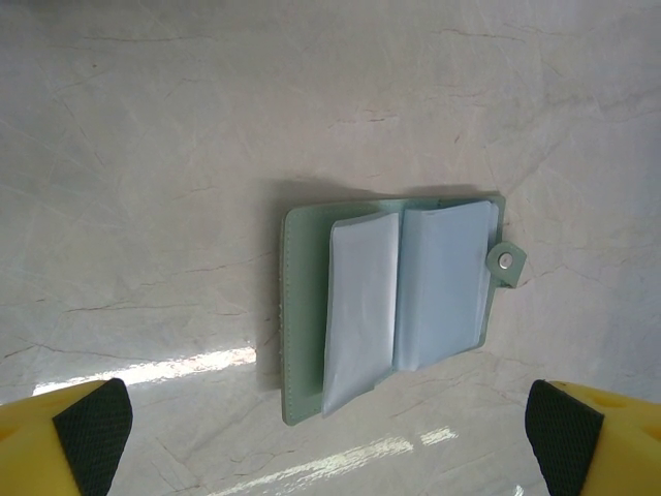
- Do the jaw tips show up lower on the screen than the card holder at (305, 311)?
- Yes.
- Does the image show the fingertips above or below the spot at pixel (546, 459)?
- In the image, the fingertips are above the spot at pixel (546, 459).
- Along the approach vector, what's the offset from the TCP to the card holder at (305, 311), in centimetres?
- Along where the gripper points, the separation between its tips and the card holder at (305, 311) is 9.0 cm.
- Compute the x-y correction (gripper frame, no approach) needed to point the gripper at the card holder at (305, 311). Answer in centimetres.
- The in-plane displacement from the gripper axis to the card holder at (305, 311) amounts to 1.0 cm to the left and 3.7 cm down.
